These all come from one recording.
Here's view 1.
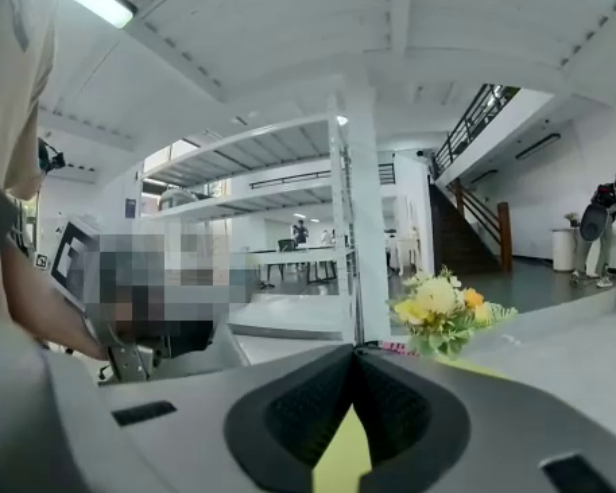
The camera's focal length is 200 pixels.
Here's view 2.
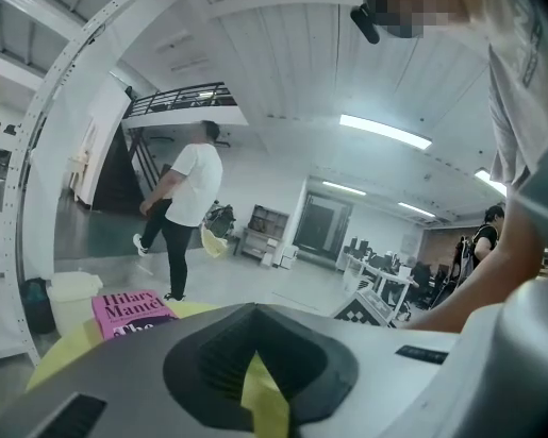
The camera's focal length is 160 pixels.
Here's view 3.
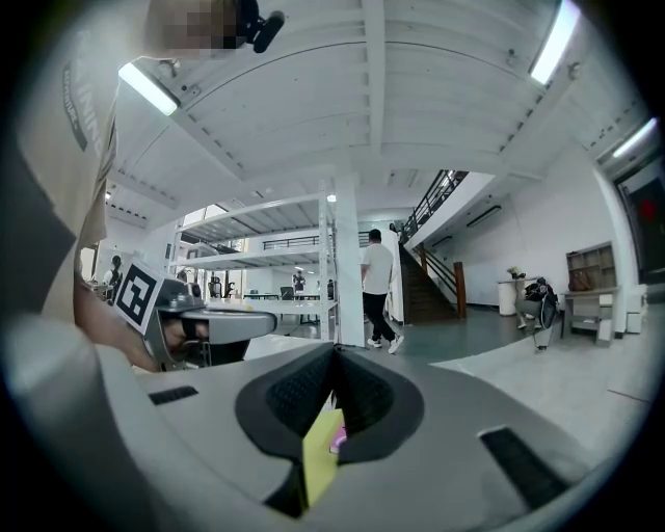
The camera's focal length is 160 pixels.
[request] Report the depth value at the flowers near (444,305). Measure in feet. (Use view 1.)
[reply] 0.9 ft
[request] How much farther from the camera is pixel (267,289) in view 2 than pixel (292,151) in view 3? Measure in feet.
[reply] 2.1 ft
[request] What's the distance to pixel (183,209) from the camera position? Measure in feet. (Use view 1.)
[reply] 5.0 ft
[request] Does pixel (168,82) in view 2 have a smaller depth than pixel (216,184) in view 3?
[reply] no
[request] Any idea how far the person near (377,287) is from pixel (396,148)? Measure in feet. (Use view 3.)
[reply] 6.1 ft
